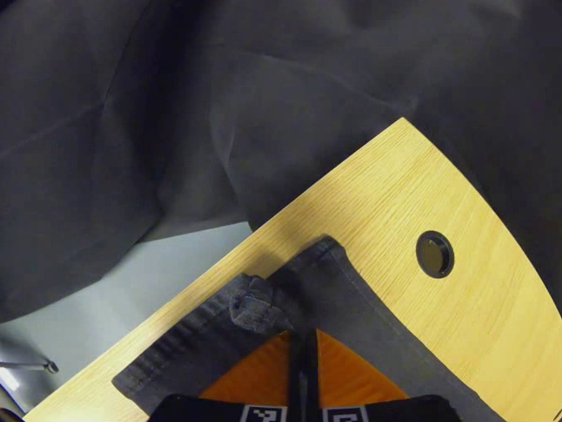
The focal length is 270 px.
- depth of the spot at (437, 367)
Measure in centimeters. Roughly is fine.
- 19 cm
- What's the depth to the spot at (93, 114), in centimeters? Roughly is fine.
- 31 cm
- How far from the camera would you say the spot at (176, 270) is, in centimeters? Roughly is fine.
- 91 cm
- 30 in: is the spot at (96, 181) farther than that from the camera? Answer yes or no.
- No
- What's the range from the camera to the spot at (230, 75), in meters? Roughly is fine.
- 0.45 m
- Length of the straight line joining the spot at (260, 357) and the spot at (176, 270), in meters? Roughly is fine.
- 0.90 m
